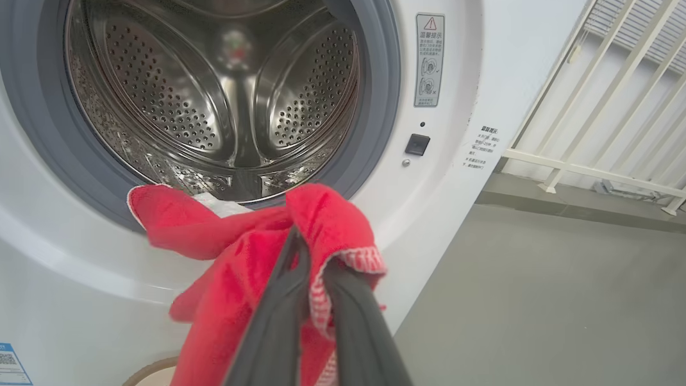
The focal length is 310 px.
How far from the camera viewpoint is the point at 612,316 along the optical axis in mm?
1027

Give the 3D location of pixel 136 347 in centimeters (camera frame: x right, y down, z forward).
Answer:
(-27.4, 20.7, 38.5)

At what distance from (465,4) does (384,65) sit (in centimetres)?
8.3

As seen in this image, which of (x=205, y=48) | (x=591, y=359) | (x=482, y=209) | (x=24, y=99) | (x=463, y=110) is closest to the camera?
(x=24, y=99)

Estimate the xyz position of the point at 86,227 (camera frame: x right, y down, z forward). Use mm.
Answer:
(-269, 37, 302)

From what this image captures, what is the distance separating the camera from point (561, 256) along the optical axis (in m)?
1.278

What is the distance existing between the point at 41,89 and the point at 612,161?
224.1cm

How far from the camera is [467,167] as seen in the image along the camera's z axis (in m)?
0.358

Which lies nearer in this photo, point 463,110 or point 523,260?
point 463,110

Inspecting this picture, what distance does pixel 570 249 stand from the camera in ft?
4.461

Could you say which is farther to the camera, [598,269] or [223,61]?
[598,269]

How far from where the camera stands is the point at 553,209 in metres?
1.633

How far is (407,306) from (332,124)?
403 mm

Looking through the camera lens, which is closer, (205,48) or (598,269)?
(205,48)

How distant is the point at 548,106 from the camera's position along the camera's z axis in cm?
162.6

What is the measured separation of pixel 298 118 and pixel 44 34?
0.470 m

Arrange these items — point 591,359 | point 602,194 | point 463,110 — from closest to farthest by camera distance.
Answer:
point 463,110 → point 591,359 → point 602,194

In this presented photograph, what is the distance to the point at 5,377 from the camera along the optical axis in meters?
0.363

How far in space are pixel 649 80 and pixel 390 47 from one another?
1854 mm

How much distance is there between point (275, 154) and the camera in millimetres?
701

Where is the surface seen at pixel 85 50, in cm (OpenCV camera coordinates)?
(-43.5, -24.4, 48.8)

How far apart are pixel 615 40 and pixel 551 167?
656 mm

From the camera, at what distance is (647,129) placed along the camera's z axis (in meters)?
1.604
